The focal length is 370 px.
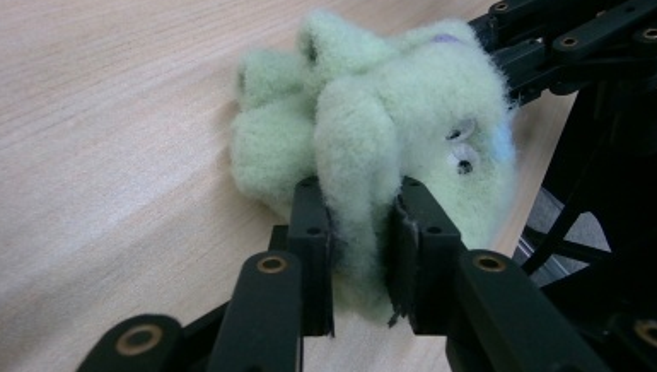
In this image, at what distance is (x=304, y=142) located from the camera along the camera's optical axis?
96mm

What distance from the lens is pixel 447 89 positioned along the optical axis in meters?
0.101

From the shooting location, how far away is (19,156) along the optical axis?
0.091 m

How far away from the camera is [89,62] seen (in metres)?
0.108

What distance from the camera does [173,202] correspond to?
10.4 cm

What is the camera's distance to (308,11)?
16.5 cm

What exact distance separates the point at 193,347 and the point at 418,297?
0.138ft

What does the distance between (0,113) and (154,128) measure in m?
0.035

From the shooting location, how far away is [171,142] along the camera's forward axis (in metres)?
0.111

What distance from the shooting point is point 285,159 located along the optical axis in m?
0.096

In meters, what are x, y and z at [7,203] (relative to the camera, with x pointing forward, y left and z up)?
(0.086, 0.075, -0.004)

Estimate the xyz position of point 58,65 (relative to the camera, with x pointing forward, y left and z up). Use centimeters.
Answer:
(10.3, 7.6, 3.4)

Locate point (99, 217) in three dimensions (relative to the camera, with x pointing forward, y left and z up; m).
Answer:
(0.094, 0.058, -0.008)

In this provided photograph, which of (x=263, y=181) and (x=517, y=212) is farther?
(x=517, y=212)

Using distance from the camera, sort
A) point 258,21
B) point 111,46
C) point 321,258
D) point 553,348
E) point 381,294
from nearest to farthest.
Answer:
point 553,348
point 321,258
point 381,294
point 111,46
point 258,21

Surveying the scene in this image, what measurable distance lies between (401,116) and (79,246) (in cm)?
8.3

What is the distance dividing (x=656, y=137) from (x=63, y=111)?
0.835 feet

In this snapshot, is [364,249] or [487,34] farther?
[487,34]

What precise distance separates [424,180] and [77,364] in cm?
9.2

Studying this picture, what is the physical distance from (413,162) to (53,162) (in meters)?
0.092

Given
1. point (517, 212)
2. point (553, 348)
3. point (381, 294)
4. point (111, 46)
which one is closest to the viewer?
point (553, 348)

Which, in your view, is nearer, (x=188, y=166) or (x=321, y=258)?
(x=321, y=258)

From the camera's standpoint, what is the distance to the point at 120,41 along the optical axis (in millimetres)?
115
